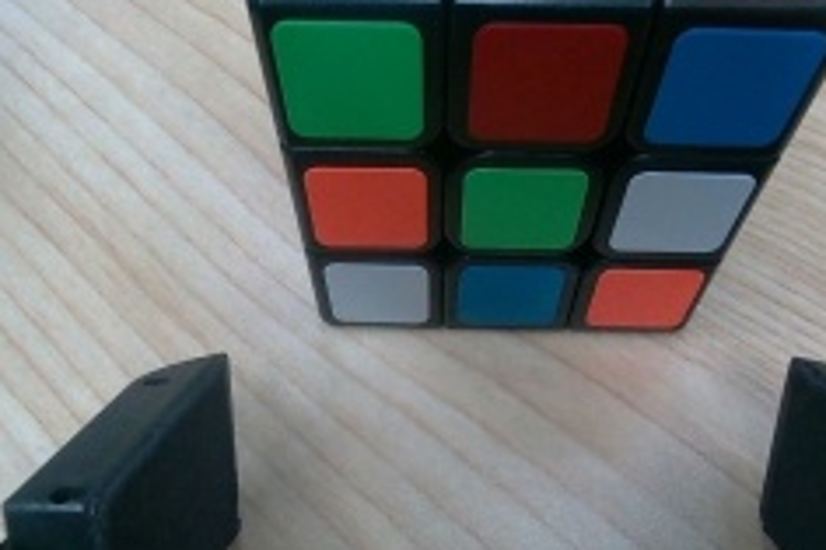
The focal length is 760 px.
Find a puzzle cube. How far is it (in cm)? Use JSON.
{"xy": [526, 148], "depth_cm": 7.6}
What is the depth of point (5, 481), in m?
0.10
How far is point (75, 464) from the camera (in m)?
0.06
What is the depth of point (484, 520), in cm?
10.3
